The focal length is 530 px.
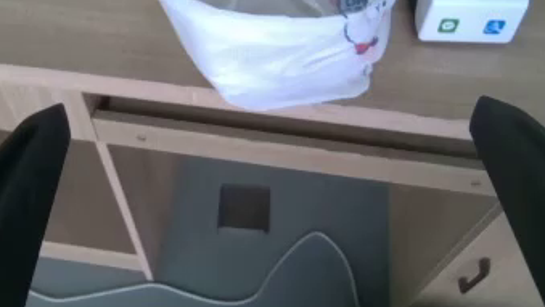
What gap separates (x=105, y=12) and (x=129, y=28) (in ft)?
0.118

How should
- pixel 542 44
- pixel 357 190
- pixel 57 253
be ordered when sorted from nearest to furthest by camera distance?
pixel 542 44 < pixel 57 253 < pixel 357 190

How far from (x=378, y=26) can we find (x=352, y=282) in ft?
2.513

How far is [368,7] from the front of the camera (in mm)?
444

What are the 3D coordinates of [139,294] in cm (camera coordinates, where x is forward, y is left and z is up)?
(107.6, 27.5, -29.1)

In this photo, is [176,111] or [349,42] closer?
[349,42]

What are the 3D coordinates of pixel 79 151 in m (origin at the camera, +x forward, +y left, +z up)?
(1.084, 0.405, 0.002)

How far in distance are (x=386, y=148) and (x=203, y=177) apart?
27.68 inches

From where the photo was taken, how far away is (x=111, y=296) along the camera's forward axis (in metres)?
1.069

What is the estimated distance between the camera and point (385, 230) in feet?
3.946

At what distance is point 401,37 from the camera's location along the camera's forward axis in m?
0.551

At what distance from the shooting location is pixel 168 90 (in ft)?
1.619

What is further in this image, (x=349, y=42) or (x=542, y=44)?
(x=542, y=44)

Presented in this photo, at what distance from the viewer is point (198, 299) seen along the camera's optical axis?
42.57 inches

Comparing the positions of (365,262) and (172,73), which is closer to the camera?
(172,73)

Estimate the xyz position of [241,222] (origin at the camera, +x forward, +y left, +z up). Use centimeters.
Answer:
(117.9, 7.1, -15.3)

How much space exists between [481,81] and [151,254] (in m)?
0.723

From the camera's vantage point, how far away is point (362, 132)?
1.923 feet

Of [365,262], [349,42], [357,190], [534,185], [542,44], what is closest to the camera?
[534,185]

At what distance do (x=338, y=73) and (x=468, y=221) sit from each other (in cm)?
40.7

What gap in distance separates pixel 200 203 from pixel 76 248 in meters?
0.297

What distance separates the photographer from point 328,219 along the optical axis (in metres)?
1.204

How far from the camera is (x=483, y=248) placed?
776 mm
